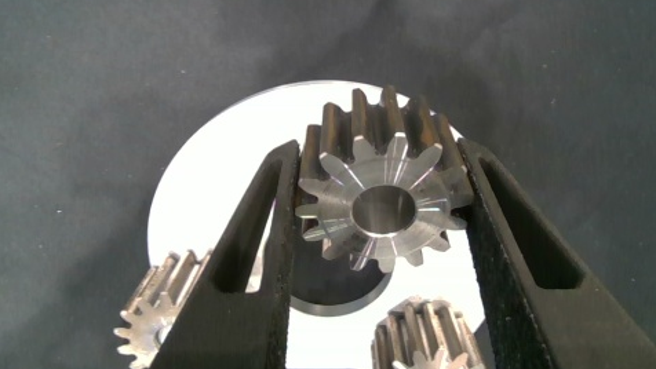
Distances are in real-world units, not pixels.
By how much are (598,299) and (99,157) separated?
15.9cm

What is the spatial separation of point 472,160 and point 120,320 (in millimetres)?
164

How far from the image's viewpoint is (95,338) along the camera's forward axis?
0.197 metres

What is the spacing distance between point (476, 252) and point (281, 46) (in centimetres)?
9.1

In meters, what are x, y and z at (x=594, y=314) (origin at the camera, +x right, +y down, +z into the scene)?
(0.042, 0.021, 0.070)

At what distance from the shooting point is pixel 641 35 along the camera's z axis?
14.4 cm

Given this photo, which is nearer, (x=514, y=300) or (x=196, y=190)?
(x=514, y=300)

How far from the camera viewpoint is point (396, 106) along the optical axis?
105 mm

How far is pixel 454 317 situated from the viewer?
172mm

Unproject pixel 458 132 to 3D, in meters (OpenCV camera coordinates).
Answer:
(0.045, -0.018, 0.153)

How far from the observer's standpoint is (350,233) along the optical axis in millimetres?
107

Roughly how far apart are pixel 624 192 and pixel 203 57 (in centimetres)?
16.0

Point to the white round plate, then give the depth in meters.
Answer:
(218, 161), 0.158 meters

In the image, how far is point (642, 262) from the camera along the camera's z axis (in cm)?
17.7

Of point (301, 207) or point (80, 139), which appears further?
point (80, 139)

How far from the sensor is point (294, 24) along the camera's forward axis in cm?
14.4

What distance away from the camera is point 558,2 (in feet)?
0.460

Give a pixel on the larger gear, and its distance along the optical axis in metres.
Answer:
(376, 209), 0.106 metres

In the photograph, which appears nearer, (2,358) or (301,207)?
(301,207)
